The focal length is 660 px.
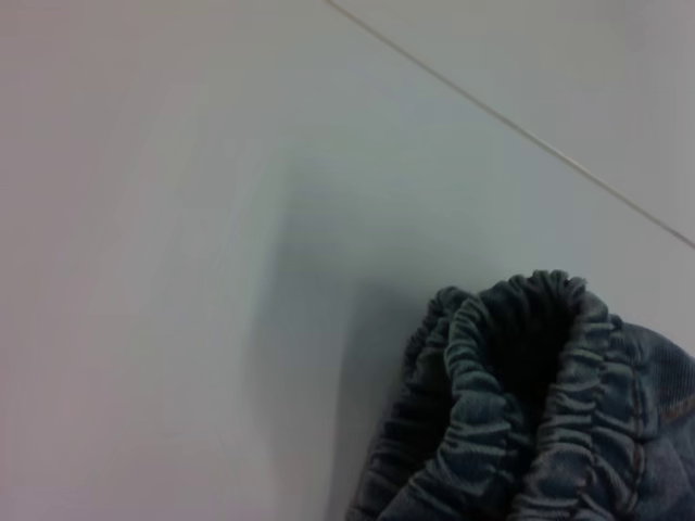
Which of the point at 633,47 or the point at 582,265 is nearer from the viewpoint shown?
the point at 582,265

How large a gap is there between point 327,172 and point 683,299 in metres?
0.238

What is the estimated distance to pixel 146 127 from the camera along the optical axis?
214 millimetres

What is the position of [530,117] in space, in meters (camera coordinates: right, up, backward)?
(0.103, 0.080, -0.362)

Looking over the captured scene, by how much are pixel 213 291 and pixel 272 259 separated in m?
0.026

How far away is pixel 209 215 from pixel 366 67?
0.121 metres

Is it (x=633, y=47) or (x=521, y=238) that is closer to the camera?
(x=521, y=238)

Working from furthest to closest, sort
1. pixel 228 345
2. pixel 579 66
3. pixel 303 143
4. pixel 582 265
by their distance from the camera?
pixel 579 66 → pixel 582 265 → pixel 303 143 → pixel 228 345

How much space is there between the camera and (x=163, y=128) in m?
0.218

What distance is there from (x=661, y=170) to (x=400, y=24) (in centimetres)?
21.5

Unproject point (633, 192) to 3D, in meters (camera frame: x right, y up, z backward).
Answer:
(0.174, 0.042, -0.395)

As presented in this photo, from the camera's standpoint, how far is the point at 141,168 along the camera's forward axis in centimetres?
20.7

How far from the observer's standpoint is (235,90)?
24.3 centimetres

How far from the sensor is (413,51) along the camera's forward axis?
1.057ft

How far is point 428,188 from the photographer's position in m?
0.285

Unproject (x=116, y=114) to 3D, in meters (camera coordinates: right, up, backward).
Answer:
(-0.071, 0.047, -0.210)

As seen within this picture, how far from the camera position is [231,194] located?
22.3cm

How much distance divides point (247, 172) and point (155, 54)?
5.0 centimetres

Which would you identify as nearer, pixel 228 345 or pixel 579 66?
pixel 228 345

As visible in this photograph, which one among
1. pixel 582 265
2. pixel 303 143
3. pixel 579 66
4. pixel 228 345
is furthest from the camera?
pixel 579 66

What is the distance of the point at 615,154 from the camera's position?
1.318 ft

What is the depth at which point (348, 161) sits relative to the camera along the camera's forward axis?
26.3 centimetres

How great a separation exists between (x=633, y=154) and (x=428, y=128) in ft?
0.600
